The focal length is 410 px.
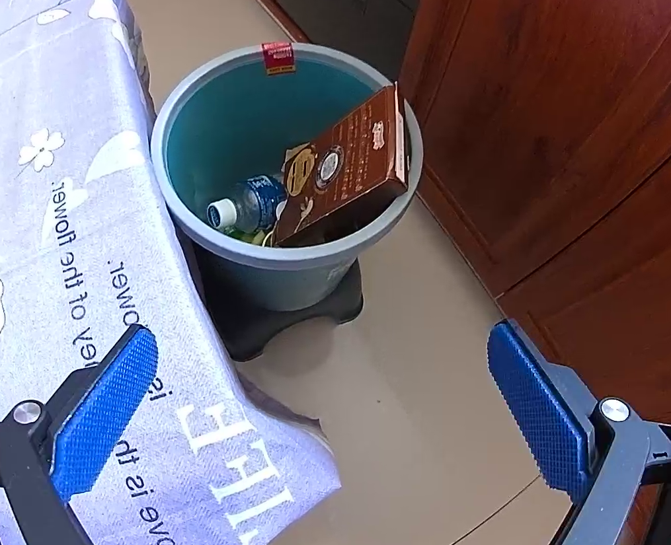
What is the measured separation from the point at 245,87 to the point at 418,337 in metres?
0.524

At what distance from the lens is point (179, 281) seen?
218 millimetres

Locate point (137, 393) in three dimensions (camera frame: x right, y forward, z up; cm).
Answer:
(-5.3, 9.8, -3.5)

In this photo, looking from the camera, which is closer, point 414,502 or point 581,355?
point 581,355

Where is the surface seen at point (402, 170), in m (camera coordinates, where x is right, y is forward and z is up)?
(0.052, 0.300, 0.077)

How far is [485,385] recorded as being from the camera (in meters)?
0.707

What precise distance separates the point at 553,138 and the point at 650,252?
17.5 cm

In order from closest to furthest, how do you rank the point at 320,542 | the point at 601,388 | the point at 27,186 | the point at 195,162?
the point at 27,186 < the point at 195,162 < the point at 601,388 < the point at 320,542

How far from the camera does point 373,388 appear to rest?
0.693 m

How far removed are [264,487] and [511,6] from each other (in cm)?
49.0

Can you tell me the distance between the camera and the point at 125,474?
17.6 centimetres

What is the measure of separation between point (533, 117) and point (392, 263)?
1.348ft

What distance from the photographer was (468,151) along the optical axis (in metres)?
0.558

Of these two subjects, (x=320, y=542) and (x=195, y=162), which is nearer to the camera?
(x=195, y=162)

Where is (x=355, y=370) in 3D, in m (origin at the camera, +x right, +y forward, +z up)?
(0.036, 0.700, -0.173)

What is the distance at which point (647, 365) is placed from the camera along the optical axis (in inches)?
16.20

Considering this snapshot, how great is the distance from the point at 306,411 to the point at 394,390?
15.7 centimetres

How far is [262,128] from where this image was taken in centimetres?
45.1

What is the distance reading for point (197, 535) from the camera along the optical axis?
174 mm

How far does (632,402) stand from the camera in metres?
0.459

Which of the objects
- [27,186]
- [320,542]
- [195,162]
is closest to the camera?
[27,186]

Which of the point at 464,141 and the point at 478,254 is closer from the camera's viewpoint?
the point at 464,141

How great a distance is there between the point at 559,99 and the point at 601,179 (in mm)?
100
